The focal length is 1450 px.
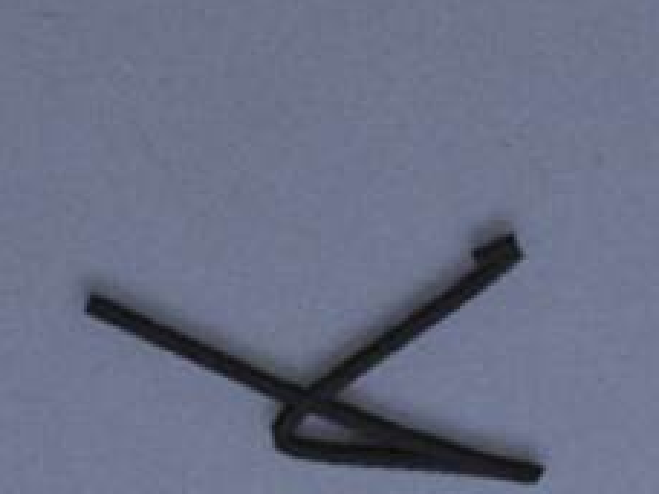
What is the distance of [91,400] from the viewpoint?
34.6 centimetres

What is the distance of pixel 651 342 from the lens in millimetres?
340

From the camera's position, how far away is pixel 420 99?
337 millimetres

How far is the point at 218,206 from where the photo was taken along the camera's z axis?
13.41 inches

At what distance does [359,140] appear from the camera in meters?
0.338
